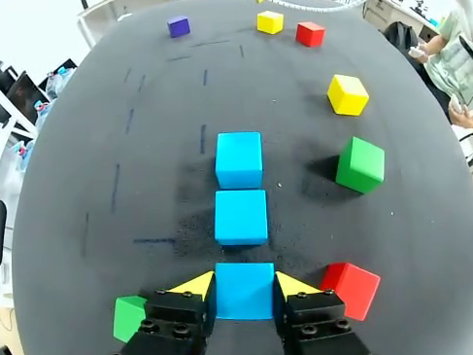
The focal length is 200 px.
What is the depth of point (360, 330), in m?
0.115
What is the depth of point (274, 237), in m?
0.142
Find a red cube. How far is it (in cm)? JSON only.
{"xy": [309, 34], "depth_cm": 20.8}
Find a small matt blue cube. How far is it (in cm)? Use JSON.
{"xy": [240, 209], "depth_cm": 12.0}
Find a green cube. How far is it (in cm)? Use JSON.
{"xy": [361, 162], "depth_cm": 12.8}
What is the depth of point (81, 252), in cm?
13.8
